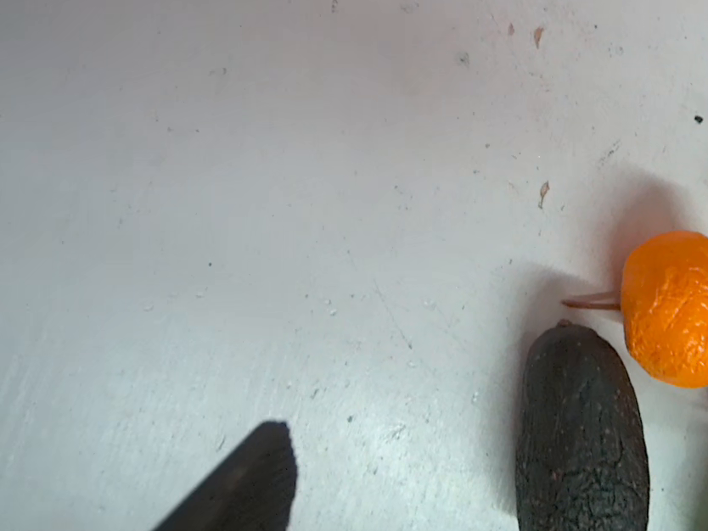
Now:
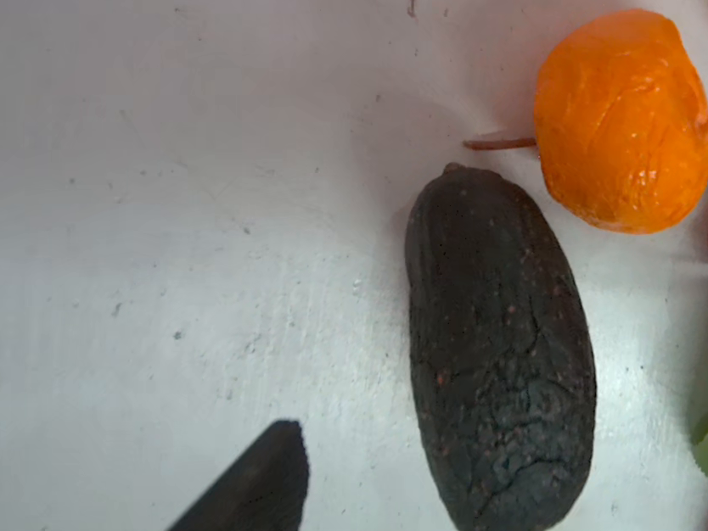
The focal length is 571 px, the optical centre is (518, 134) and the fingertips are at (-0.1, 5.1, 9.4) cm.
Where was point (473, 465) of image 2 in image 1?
out of view
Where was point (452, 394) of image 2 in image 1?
[563, 487]
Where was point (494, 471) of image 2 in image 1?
out of view
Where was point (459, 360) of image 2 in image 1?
[570, 463]
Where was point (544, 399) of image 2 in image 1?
[623, 500]
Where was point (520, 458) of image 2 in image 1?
out of view
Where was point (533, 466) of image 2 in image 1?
out of view
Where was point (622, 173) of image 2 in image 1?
[687, 347]
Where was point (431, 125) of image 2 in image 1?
[543, 285]
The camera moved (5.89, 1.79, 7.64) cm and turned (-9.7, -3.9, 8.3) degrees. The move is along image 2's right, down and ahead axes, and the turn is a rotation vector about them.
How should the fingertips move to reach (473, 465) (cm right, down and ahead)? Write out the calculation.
Same point in image 1: out of view, so can't triangulate
Depth by eye ≈ 13.8 cm
Right of the camera ≈ -1.1 cm
Down from the camera ≈ 7.5 cm
Offset = (right, down, depth) - fingertips = (-1.1, 7.5, 13.8) - (-0.1, 5.1, 9.4) = (-1.0, 2.4, 4.4) cm
Between the fingers? no
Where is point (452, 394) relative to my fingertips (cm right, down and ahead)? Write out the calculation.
Same point in image 1: (563, 487)
Lens distortion: small
Without the rotation = (563, 487) rotated by (9.7, 3.9, -8.3) degrees = (637, 356)
Parallax in x = 637 - 452 = 185 px
Pixels from centre = 637 - 518 = 119 px
Depth = (focal length × move right - pixels from centre × move ahead) / parallax = (571 × 5.89 - 119 × 7.64) / 185 = (3363.19 - 909.16) / 185 = 2454.03 / 185 = 13.3 cm
Right of the camera ≈ -1.5 cm
Down from the camera ≈ 5.6 cm
Offset = (right, down, depth) - fingertips = (-1.5, 5.6, 13.3) - (-0.1, 5.1, 9.4) = (-1.4, 0.5, 3.9) cm
Between the fingers? no
